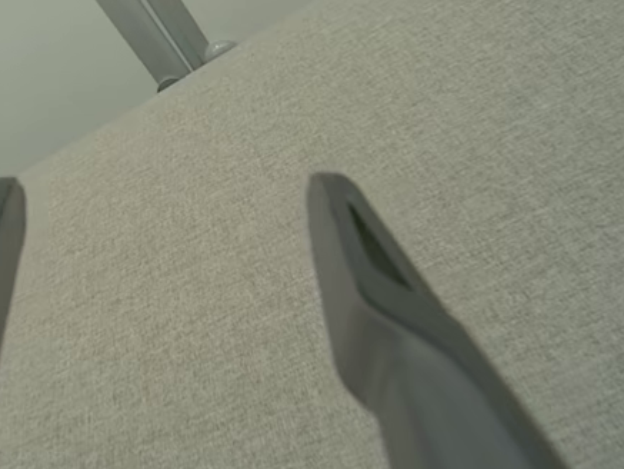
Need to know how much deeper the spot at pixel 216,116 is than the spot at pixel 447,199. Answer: The gap is 4.4 inches.
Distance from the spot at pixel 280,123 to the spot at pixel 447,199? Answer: Around 4.3 inches.
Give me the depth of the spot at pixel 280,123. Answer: I'd estimate 14.0 inches.
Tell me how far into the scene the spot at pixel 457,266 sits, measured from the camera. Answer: Its depth is about 10.1 inches.
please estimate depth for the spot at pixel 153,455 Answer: Somewhere near 9.9 inches.
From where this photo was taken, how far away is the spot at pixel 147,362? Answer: Maybe 11.0 inches.
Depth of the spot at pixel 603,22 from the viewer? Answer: About 12.1 inches.
